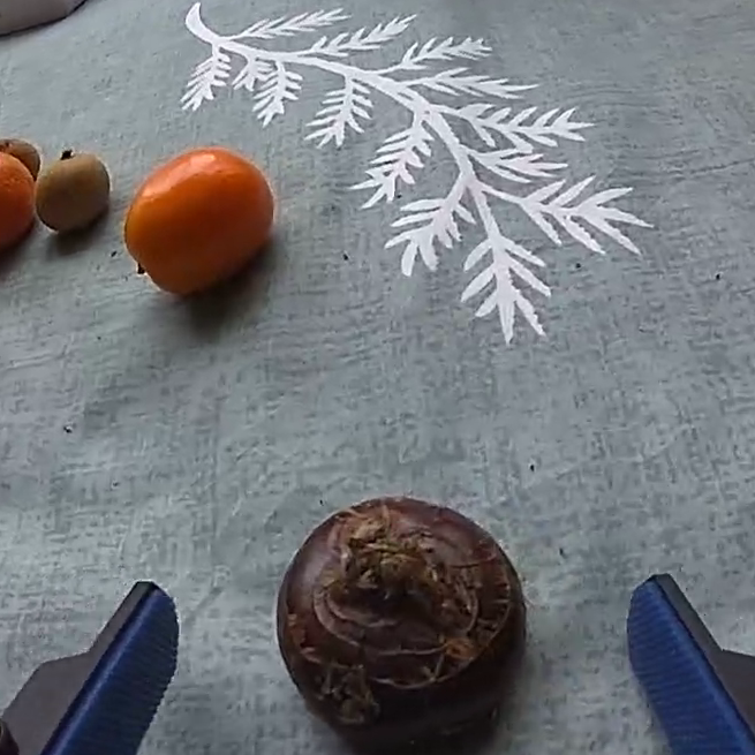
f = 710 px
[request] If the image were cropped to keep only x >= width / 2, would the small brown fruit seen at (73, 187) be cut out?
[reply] yes
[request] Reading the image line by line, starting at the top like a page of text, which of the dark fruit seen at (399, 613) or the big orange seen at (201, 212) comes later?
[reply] the dark fruit
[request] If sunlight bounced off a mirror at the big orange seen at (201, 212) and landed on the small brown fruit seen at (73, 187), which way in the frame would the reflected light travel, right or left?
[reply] left
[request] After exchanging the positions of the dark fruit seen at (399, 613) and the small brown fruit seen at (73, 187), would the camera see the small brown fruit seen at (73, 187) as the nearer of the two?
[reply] yes
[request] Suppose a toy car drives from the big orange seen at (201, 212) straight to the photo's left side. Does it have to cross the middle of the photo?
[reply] no
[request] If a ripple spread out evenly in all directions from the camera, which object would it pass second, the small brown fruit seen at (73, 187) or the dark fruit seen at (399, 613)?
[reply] the small brown fruit
